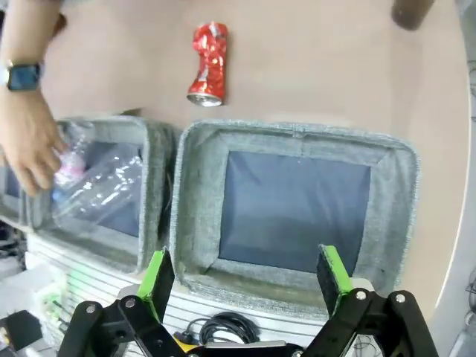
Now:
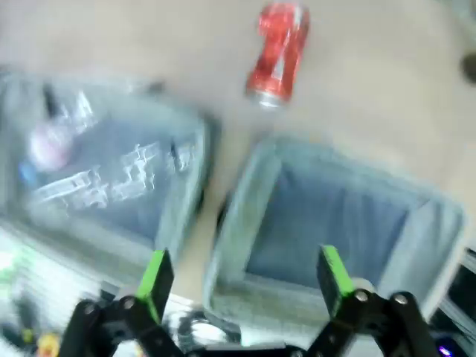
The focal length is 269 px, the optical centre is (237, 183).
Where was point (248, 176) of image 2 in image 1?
[179, 155]
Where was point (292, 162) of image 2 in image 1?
[236, 147]
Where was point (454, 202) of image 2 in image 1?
[394, 142]
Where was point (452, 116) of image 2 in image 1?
[395, 68]
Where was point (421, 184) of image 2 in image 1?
[341, 130]
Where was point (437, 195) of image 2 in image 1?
[367, 137]
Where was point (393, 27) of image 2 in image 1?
[309, 11]
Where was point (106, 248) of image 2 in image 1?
[114, 244]
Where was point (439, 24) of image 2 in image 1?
out of view
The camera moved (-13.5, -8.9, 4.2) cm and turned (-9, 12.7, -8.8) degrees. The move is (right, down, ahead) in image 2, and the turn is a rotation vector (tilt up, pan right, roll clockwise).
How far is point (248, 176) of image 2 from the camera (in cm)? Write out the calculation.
Same point in image 1: (179, 155)
Lens distortion: small
With the camera's turn undone = (179, 155) rotated by (9, -12.7, 8.8) degrees = (118, 93)
Shift in x = 118 - 248 = -130 px
Pixels from centre = 118 - 237 = -119 px
Depth = (focal length * move right - pixels from centre * move ahead) / shift = (269 * (-13.5) - (-119) * 4.2) / (-130) = (-3631.5 - (-499.8)) / (-130) = -3131.7 / (-130) = 24.1 cm
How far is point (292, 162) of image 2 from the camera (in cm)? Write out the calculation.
Same point in image 1: (236, 147)
Lens distortion: small
With the camera's turn undone = (236, 147) rotated by (9, -12.7, 8.8) degrees = (184, 97)
Shift in x = 184 - 292 = -108 px
Pixels from centre = 184 - 237 = -53 px
Depth = (focal length * move right - pixels from centre * move ahead) / shift = (269 * (-13.5) - (-53) * 4.2) / (-108) = (-3631.5 - (-222.6)) / (-108) = -3408.9 / (-108) = 31.6 cm
